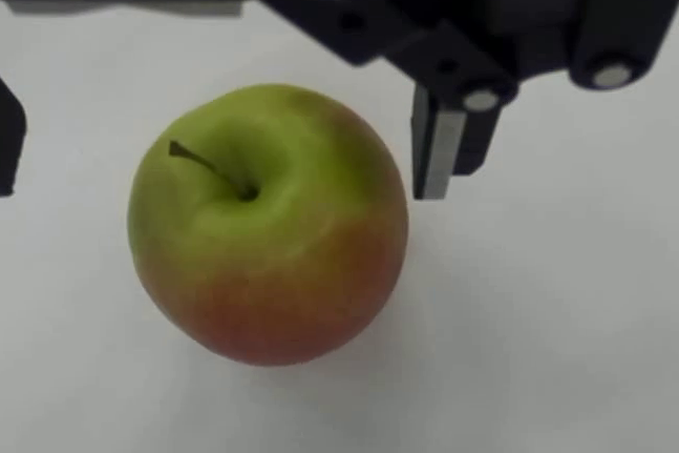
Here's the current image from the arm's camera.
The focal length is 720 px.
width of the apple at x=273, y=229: 6 centimetres
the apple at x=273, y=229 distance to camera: 15 centimetres
